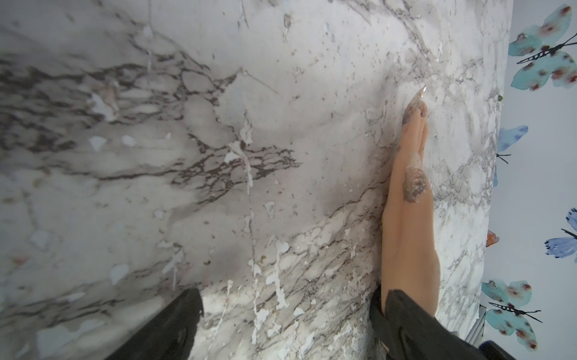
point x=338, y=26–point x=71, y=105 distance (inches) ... 6
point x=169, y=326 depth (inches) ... 3
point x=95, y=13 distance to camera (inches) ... 3
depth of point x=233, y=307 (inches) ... 4
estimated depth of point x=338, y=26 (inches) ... 5
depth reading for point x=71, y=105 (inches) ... 3
